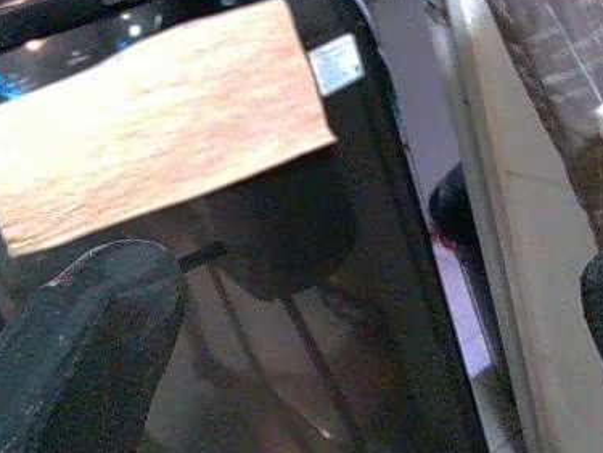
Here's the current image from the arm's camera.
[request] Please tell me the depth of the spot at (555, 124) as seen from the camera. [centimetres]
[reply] around 47.1cm
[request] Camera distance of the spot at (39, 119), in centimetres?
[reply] around 54.8cm
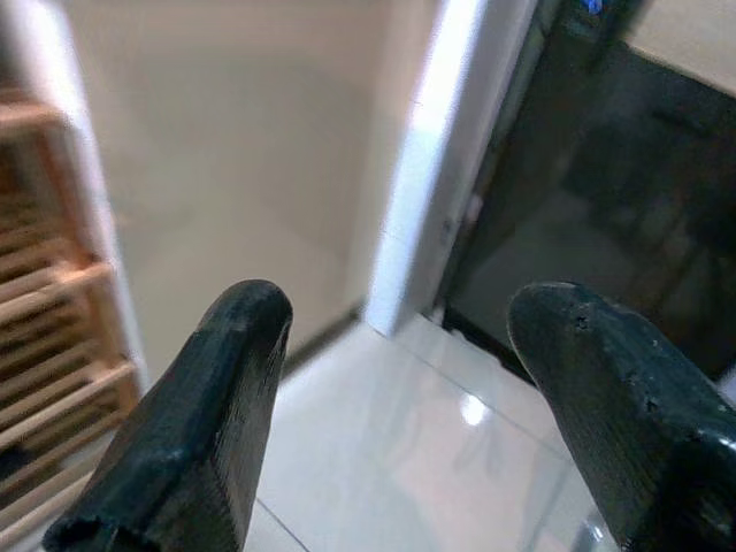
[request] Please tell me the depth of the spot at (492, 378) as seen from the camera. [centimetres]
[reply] around 106.0cm
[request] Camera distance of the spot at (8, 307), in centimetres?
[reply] around 44.7cm
